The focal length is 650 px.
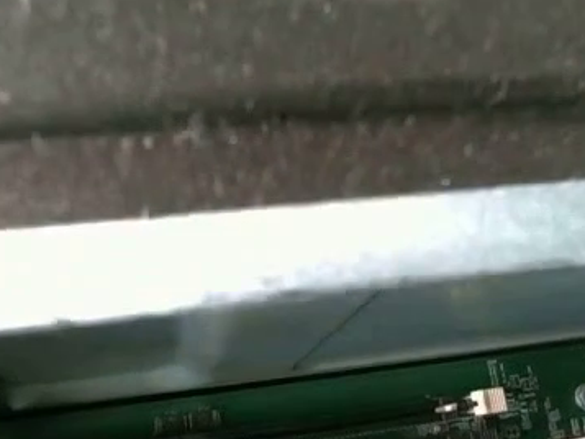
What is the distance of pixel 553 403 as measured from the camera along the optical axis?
0.189 m

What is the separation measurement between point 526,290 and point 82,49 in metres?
0.093

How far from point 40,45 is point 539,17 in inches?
1.15

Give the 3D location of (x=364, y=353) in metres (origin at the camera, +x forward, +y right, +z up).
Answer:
(0.169, 0.019, -0.035)

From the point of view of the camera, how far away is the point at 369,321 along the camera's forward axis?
0.389 ft

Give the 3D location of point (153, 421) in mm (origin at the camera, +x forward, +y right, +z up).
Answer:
(170, -37, -54)

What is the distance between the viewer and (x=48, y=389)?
6.53 inches

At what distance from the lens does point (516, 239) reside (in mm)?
37

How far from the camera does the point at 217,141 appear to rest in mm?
36

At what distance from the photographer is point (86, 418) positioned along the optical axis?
16.8 cm

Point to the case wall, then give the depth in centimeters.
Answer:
[259,294], 3.4 centimeters

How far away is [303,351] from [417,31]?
0.360 feet

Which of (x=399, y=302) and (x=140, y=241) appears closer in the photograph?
(x=140, y=241)

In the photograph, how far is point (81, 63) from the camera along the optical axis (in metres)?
0.035

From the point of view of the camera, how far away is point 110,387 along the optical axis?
0.170 metres

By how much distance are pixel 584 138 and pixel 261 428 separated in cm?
14.9

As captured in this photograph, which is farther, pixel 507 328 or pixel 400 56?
pixel 507 328

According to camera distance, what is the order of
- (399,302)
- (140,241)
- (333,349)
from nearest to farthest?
(140,241) < (399,302) < (333,349)
